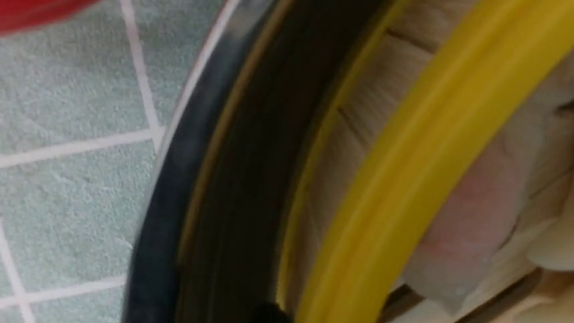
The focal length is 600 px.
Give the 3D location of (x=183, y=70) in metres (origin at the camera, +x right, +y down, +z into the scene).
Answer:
(-0.026, -0.023, 0.155)

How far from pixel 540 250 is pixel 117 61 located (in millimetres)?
107

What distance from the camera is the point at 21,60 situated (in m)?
0.15

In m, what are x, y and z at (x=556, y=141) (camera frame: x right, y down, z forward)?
(0.046, -0.003, 0.104)

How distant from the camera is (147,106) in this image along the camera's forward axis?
15.6 cm

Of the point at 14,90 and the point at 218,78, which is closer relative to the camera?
the point at 218,78

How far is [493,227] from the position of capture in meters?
0.10

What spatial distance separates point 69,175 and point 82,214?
11mm

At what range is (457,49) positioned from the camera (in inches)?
2.73

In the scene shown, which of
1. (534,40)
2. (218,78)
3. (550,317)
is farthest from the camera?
(550,317)

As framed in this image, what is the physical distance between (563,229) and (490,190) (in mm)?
22

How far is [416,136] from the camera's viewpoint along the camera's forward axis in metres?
0.07

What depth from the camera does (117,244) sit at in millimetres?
160

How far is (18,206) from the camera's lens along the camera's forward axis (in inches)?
6.16

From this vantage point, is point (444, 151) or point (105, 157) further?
point (105, 157)

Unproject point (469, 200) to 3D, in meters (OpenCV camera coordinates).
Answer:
(0.030, 0.006, 0.098)

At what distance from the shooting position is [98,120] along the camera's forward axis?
0.15 m

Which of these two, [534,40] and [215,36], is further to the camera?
[215,36]

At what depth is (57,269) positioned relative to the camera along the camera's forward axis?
6.27 inches

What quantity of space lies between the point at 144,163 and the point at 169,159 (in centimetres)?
6.8

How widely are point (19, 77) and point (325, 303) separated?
11.1 cm

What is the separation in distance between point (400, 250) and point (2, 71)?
0.12 m

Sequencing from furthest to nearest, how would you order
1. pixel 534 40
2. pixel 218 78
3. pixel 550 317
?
pixel 550 317 → pixel 218 78 → pixel 534 40
